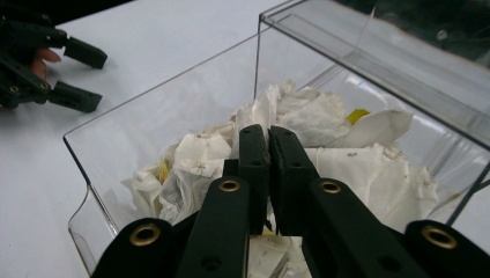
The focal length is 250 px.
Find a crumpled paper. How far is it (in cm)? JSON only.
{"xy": [347, 144], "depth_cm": 15.3}
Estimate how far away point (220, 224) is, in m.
0.057
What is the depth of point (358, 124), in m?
0.147
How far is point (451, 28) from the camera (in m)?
0.245
